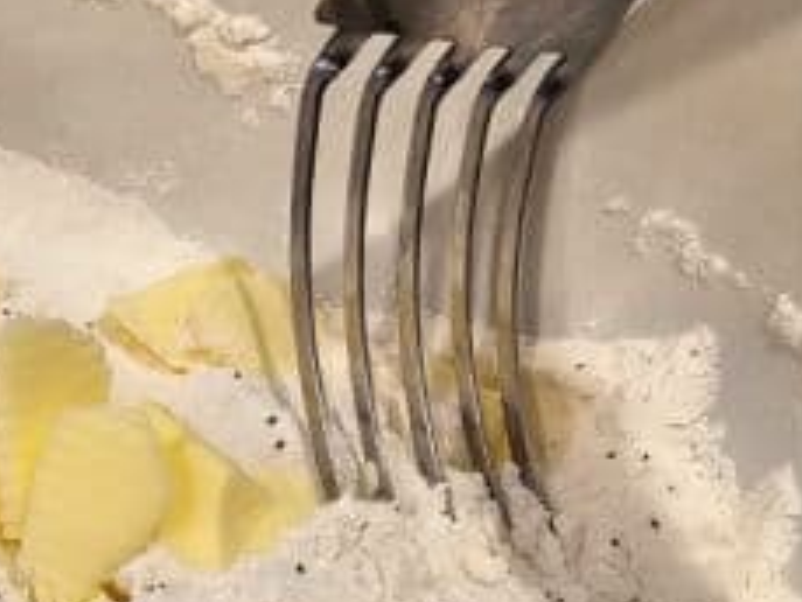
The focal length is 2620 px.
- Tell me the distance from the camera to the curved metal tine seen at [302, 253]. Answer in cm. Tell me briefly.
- About 31.0 cm.
